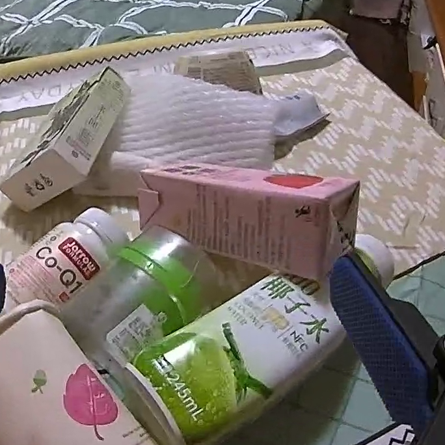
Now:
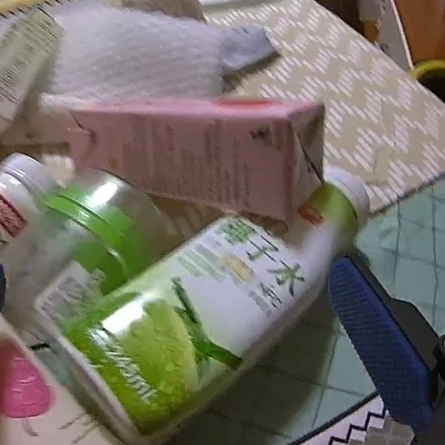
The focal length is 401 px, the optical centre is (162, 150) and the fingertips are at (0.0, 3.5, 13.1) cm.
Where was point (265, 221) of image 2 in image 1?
[302, 281]
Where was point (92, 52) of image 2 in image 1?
[158, 115]
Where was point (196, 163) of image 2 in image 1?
[248, 230]
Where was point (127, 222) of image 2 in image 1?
[187, 273]
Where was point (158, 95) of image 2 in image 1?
[217, 161]
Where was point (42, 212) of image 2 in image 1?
[114, 260]
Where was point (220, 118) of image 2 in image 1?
[270, 195]
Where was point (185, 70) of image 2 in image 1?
[242, 139]
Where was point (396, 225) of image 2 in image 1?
[418, 286]
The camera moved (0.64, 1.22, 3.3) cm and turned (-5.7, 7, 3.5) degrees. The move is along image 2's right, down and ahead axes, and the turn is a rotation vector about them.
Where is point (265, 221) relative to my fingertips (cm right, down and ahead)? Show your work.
Same point in image 1: (302, 281)
Lens distortion: too large to triangulate
Depth ≈ 15.0 cm
Right of the camera ≈ 4.0 cm
Down from the camera ≈ 2.7 cm
From the fingertips = (right, down, depth) - fingertips = (4.0, 2.7, 15.0) - (0.0, 3.5, 13.1) = (4.0, -0.8, 1.9) cm
Is that point where the fingertips would close? no
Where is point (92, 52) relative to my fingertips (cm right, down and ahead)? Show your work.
Same point in image 1: (158, 115)
Lens distortion: too large to triangulate
Depth ≈ 27.2 cm
Right of the camera ≈ -4.9 cm
Down from the camera ≈ -6.9 cm
From the fingertips = (right, down, depth) - fingertips = (-4.9, -6.9, 27.2) - (0.0, 3.5, 13.1) = (-4.9, -10.4, 14.1) cm
Is that point where the fingertips would close? no
